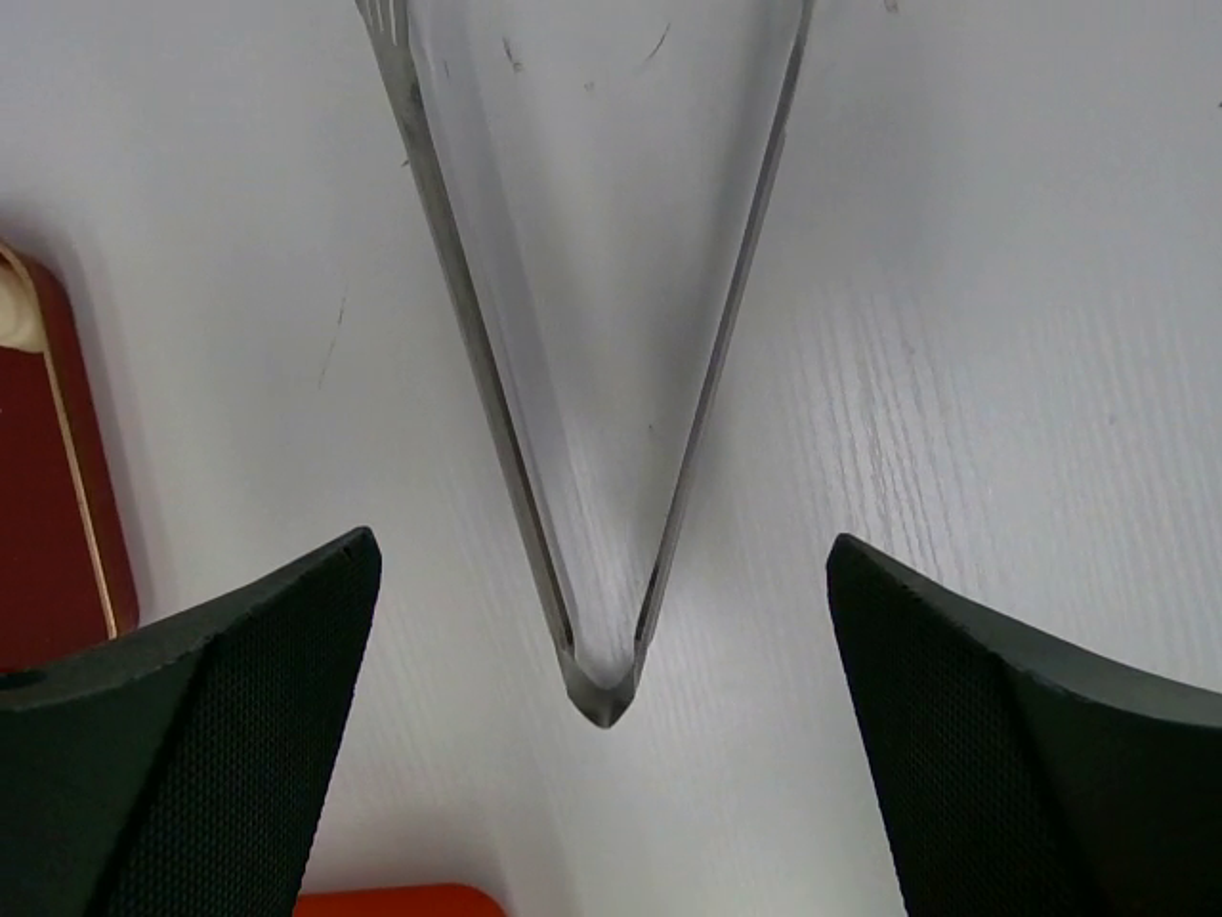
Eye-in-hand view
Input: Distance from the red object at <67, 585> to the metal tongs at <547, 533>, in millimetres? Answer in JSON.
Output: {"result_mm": 185}
